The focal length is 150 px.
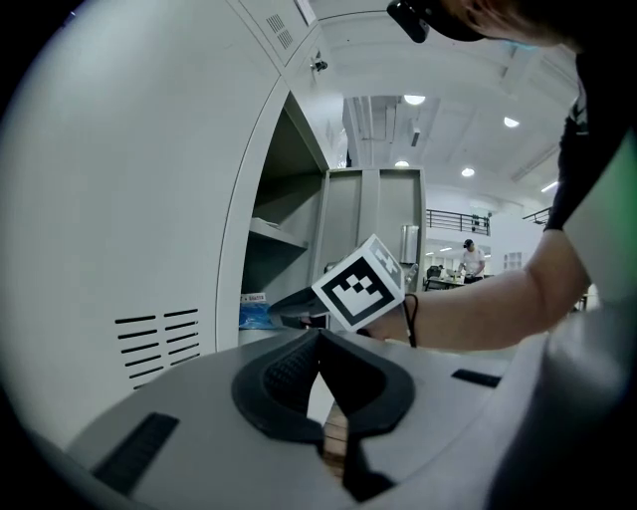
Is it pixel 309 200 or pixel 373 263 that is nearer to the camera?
pixel 373 263

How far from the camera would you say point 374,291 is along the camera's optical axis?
5.14 inches

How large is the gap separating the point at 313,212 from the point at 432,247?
6775 mm

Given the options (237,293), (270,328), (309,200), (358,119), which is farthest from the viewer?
(358,119)

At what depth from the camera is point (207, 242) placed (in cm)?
11.1

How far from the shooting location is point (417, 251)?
301 millimetres

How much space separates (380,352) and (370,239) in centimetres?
11.4

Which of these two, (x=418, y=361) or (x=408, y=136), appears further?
(x=408, y=136)

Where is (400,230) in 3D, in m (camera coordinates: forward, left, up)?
(0.325, -0.196, 0.057)

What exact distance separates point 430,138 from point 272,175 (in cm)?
563.6

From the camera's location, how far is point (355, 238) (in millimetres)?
362

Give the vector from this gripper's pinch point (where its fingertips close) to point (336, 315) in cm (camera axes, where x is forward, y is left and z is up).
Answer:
(3.3, -1.1, -0.7)

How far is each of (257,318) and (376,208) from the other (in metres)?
0.379

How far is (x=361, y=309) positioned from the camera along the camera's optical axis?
5.35 inches

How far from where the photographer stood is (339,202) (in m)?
0.386

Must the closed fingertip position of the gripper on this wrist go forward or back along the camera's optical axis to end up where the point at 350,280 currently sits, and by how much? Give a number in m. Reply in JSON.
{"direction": "forward", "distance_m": 0.025}

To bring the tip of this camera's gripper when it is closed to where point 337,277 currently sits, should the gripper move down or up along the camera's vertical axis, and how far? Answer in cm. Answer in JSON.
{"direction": "up", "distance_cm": 3.2}

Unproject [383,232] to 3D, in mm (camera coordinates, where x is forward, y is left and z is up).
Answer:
(340, -158, 53)

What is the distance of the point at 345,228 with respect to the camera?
1.229ft

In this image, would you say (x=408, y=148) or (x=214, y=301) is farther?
(x=408, y=148)

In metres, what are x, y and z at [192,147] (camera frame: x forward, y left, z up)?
(0.081, 0.096, 0.083)

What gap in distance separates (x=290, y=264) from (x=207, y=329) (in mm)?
355

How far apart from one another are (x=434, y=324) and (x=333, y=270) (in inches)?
5.17

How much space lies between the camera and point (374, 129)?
3.737 meters

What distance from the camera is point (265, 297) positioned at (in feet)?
1.606

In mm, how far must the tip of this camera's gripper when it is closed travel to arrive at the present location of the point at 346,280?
44

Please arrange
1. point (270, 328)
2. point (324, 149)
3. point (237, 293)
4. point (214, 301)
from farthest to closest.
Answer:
point (324, 149) > point (270, 328) > point (237, 293) > point (214, 301)
